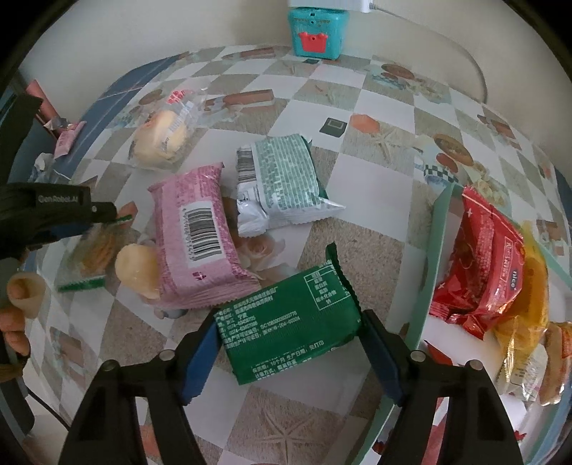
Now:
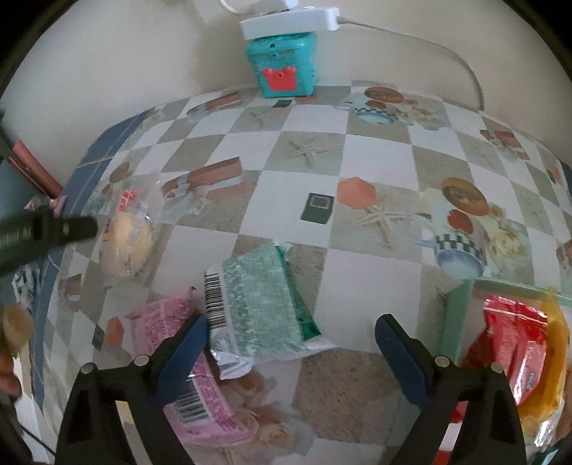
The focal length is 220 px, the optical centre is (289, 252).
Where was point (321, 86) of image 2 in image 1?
[345, 55]
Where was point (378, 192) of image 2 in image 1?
[382, 127]
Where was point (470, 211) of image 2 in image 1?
[457, 159]
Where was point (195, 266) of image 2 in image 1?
[224, 154]
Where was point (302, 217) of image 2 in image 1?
[321, 130]
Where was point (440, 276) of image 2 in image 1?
[428, 191]
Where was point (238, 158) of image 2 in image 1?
[270, 90]
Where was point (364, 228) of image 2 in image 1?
[368, 145]
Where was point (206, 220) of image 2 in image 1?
[238, 125]
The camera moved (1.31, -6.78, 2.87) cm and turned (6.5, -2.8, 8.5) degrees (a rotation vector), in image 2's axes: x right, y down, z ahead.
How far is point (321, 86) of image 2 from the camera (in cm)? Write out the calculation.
Match in image 1: (345, 55)
Lens distortion: too large to triangulate
Depth by eye ≈ 24.3 cm
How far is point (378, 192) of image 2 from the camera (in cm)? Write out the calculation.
Match in image 1: (382, 127)
Lens distortion: too large to triangulate
Depth by eye ≈ 15.7 cm
